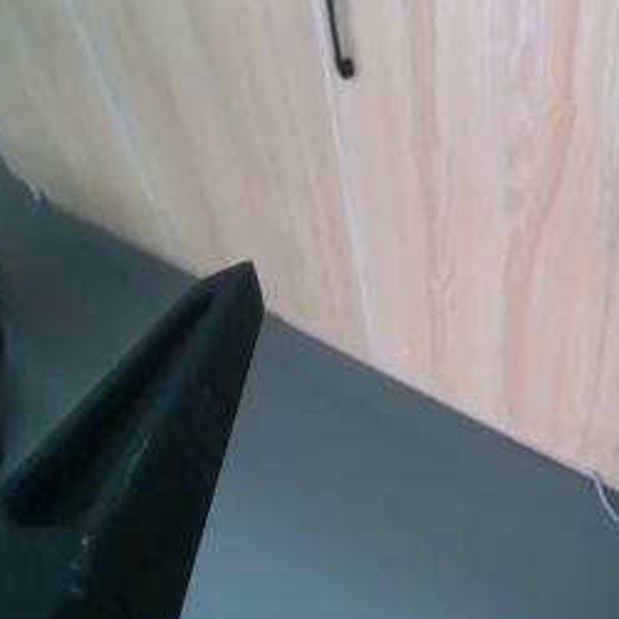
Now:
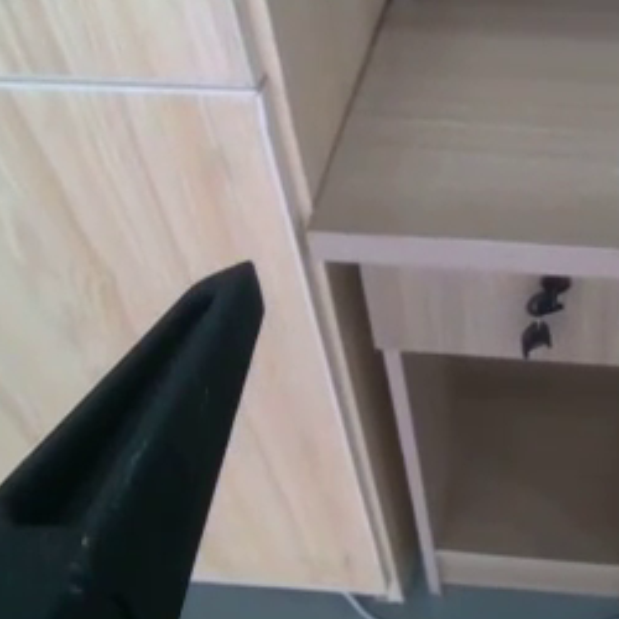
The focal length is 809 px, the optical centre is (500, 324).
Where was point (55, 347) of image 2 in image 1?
[494, 162]
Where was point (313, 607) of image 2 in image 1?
[565, 481]
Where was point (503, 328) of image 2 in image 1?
out of view
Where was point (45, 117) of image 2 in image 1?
out of view
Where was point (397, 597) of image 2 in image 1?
out of view
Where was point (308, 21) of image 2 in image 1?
out of view
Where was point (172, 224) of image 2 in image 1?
out of view
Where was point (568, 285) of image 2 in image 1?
out of view
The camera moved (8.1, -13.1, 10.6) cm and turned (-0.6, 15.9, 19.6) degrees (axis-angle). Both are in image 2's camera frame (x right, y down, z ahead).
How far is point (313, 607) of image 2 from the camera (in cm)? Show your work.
In image 1: (565, 481)
Lens distortion: small
Corrected for the turn = (565, 481) rotated by (0.6, -15.9, -19.6) degrees = (391, 481)
Parallax in y = 481 - 607 = -126 px
Pixels from centre = 481 - 324 = 157 px
Depth = (focal length * move down - pixels from centre * move ahead) / parallax = (809 * (-13.1) - 157 * 10.6) / (-126) = (-10597.9 - 1664.2) / (-126) = -12262.1 / (-126) = 97.3 cm
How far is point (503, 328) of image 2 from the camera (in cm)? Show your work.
In image 1: out of view, so can't triangulate
Depth ~ 57.7 cm
